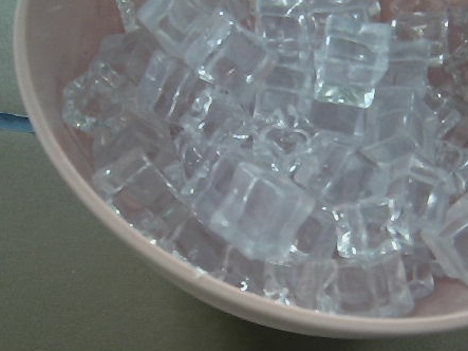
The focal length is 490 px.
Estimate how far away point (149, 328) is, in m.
0.207
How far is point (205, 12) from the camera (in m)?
0.195
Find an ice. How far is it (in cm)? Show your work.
Position in the image: (353, 56)
Endpoints: (315, 56), (387, 67)
Size in pixels = √((387 − 315)² + (67 − 56)²) = 73 px
Actual size ≈ 2.8 cm
Depth = focal length × actual size / size in pixels = 490 × 2.8 / 73 = 18.8 cm
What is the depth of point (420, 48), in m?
0.199
